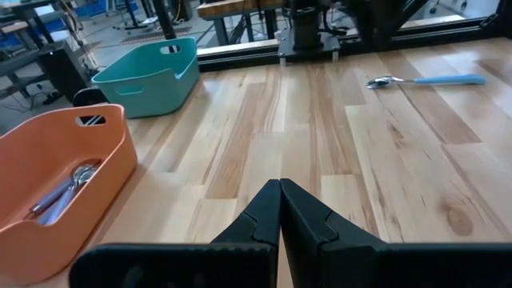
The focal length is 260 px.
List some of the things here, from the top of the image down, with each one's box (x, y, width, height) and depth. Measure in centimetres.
- teal plastic basket: [92, 38, 107, 80]; 40.8 cm
- spoon with blue handle: [366, 74, 120, 15]; 41.2 cm
- orange plastic basket: [0, 105, 137, 180]; 34.1 cm

